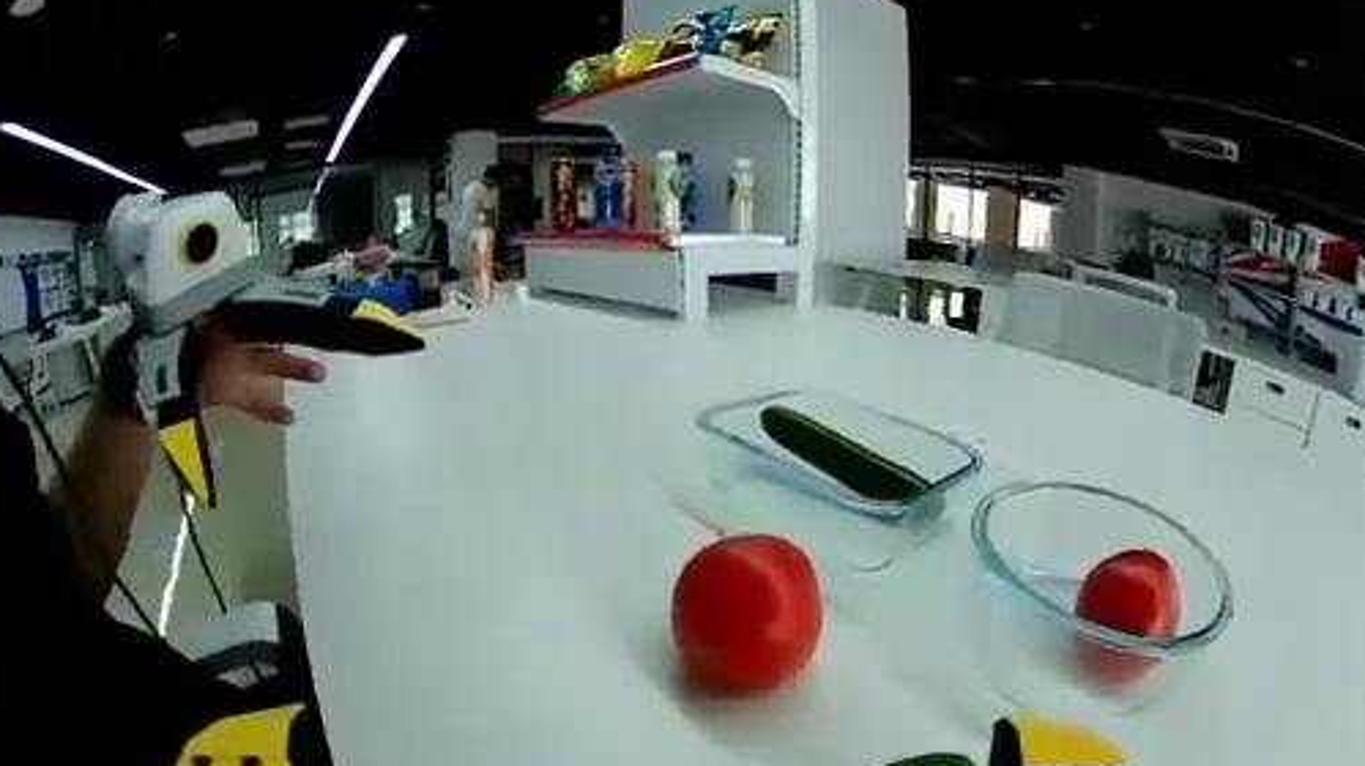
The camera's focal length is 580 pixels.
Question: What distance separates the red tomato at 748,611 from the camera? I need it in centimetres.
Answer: The red tomato at 748,611 sits about 23.7 centimetres away.

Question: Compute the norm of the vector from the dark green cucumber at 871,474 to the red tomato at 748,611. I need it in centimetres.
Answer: Around 21.2 centimetres, point to point.

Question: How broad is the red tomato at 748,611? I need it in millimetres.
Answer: Looks like 67 millimetres.

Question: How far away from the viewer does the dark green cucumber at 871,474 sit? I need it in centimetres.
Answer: About 40.4 centimetres from the camera.

